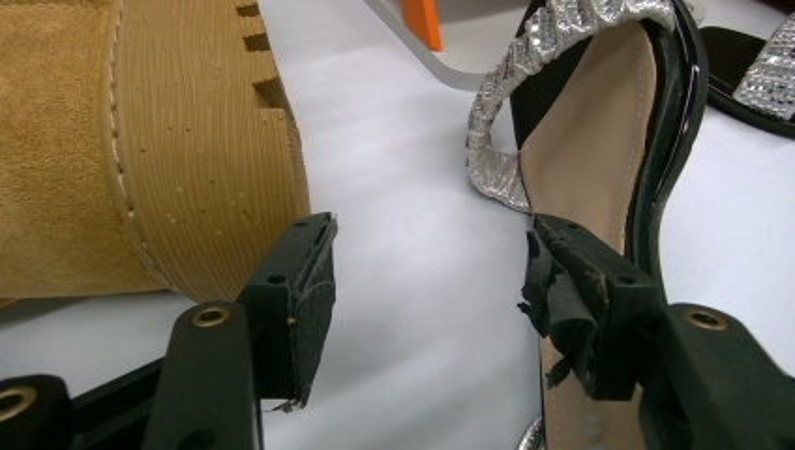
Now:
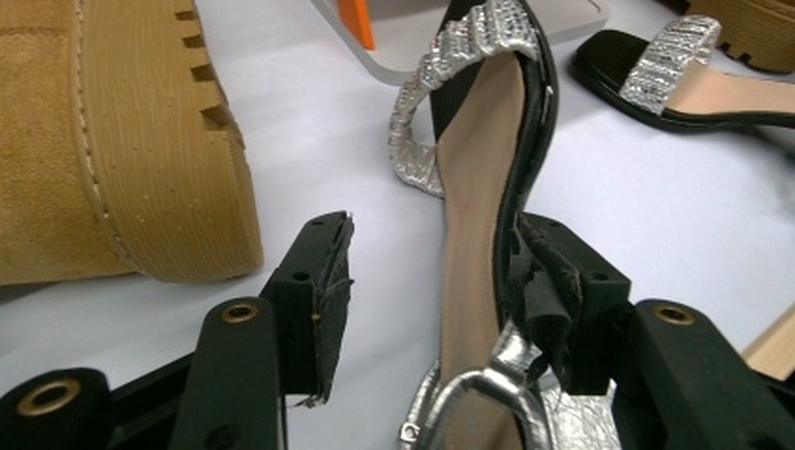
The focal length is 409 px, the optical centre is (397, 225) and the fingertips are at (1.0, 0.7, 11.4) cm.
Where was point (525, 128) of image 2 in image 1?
[661, 115]
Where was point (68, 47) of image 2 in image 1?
[107, 20]
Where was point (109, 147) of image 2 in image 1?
[139, 125]
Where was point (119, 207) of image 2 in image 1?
[145, 202]
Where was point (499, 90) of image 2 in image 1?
[615, 74]
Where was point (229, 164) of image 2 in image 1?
[285, 150]
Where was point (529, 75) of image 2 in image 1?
[664, 49]
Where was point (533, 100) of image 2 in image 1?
[671, 80]
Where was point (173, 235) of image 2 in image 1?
[210, 241]
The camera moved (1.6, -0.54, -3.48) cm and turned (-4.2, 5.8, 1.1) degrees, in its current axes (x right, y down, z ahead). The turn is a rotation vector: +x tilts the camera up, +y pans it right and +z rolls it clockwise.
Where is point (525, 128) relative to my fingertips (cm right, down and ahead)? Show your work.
Match in image 1: (661, 115)
Lens distortion: small
With the camera's turn undone = (661, 115) rotated by (4.2, -5.8, -1.1) degrees = (608, 85)
Disparity in x = 608 - 525 = 83 px
Pixels from centre = 608 - 397 = 211 px
Depth = (focal length * move right - pixels from centre * move ahead) / disparity = (409 * 1.6 - 211 * (-3.48)) / 83 = (654.4 - (-734.28)) / 83 = 1388.68 / 83 = 16.7 cm
Right of the camera = (x - centre x) * depth / focal length = (525 - 397) * 16.7 / 409 = 5.2 cm
Down from the camera = (y - centre y) * depth / focal length = (128 - 225) * 16.7 / 409 = -4.0 cm
From the fingertips = (right, down, depth) - fingertips = (5.2, -4.0, 16.7) - (1.0, 0.7, 11.4) = (4.2, -4.7, 5.3) cm
Would the fingertips close on that exact spot? no
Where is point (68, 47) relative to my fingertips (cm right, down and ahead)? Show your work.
Match in image 1: (107, 20)
Lens distortion: small
With the camera's turn undone = (107, 20) rotated by (4.2, -5.8, -1.1) degrees = (20, -32)
Disparity in y = -32 - 47 = -79 px
Pixels from centre = -32 - 225 = -257 px
Depth = (focal length * move down - pixels from centre * move ahead) / disparity = (409 * (-0.54) - (-257) * (-3.48)) / (-79) = (-220.86 - 894.36) / (-79) = -1115.22 / (-79) = 14.1 cm
Right of the camera ~ -11.5 cm
Down from the camera ~ -6.2 cm
From the fingertips = (right, down, depth) - fingertips = (-11.5, -6.2, 14.1) - (1.0, 0.7, 11.4) = (-12.5, -6.9, 2.7) cm
Would the fingertips close on that exact spot? no
